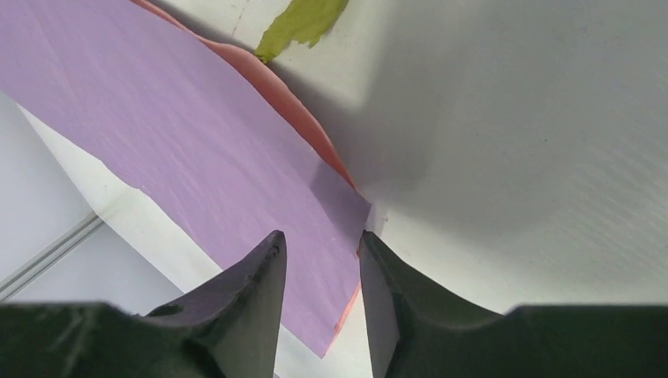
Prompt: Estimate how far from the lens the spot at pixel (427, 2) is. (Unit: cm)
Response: 9.9 cm

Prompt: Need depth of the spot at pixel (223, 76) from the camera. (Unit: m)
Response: 0.167 m

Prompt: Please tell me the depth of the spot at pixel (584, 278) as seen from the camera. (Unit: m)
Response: 0.128 m

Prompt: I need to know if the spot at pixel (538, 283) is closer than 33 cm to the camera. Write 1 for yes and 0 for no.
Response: 1

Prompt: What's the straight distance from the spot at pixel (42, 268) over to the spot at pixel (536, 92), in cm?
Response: 106.6 cm

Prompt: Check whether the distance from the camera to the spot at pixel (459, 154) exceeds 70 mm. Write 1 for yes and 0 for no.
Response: 1

